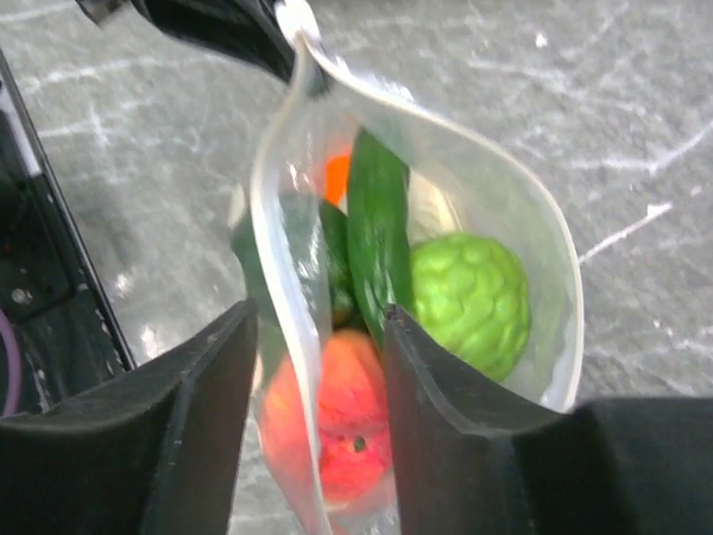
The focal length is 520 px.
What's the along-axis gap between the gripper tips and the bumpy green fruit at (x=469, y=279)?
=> Approx. 4.6 centimetres
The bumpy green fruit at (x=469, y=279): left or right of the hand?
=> Right
